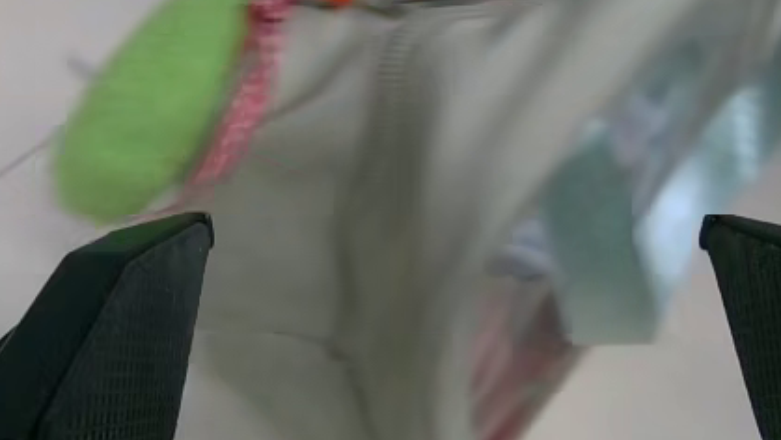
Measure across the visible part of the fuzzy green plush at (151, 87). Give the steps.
Actual size ≈ 2.4 cm
Edge pixels: (111, 60), (214, 128)
Size in the image = sqrt((214 - 111)^2 + (128 - 60)^2) = 123 px
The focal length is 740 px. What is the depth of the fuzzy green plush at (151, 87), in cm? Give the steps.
Distance from the camera = focal length * actual size / size in the image = 740 * 2.4 / 123 = 14.4 cm
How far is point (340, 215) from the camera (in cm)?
17.0
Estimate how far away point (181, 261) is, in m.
0.092
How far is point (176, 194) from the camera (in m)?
0.148
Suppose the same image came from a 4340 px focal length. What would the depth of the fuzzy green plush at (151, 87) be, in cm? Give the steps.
Distance from the camera = focal length * actual size / size in the image = 4340 * 2.4 / 123 = 84.7 cm
